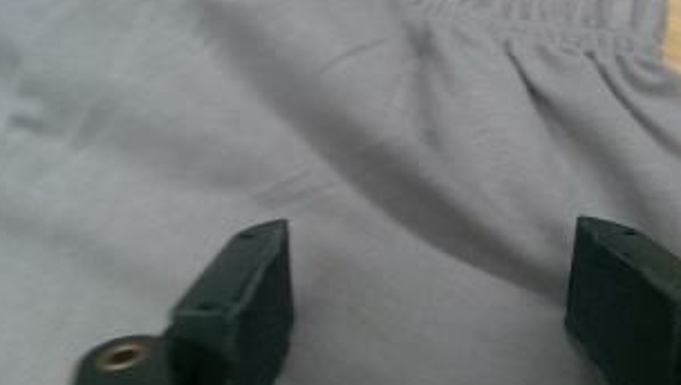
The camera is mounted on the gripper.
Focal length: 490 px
distance from camera to the cloth located at x=254, y=117 (metres):
0.151
distance from camera to the spot at x=50, y=238 (metres):
0.143
distance from camera to the spot at x=193, y=113 (metres):
0.153
distance from camera to the spot at x=469, y=267 (metres):
0.108
distance from camera to the spot at x=346, y=171 (metres):
0.132
